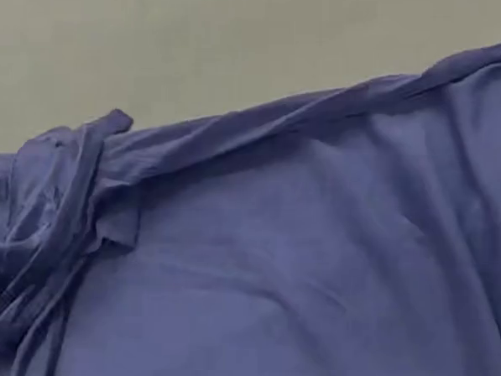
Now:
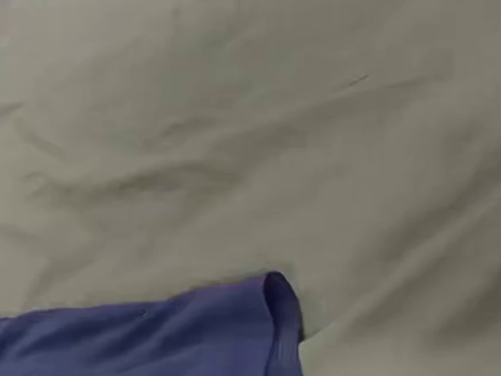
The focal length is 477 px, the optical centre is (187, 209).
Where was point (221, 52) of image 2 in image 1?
[177, 45]
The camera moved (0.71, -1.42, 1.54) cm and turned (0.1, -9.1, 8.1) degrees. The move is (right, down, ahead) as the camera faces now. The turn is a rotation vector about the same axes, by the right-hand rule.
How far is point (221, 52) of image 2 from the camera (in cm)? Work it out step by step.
In image 1: (177, 45)
Lens distortion: too large to triangulate
Depth by eye ≈ 42.5 cm
